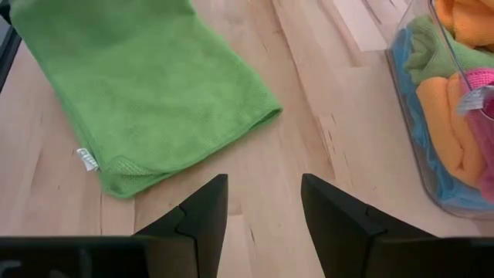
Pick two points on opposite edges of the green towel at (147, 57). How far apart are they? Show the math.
Real size ~ 18.7 cm
Edges: (62, 105), (204, 26)
Size in the image = sqrt((204 - 62)**2 + (105 - 26)**2) = 162 px
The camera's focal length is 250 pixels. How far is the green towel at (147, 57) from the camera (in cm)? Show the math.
Distance = focal length * real size / size in the image = 250 * 18.7 / 162 = 28.9 cm
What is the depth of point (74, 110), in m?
0.25
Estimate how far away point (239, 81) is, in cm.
29.2
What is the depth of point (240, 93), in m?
0.28
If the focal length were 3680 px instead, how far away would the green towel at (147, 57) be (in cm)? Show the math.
Distance = focal length * real size / size in the image = 3680 * 18.7 / 162 = 424.8 cm
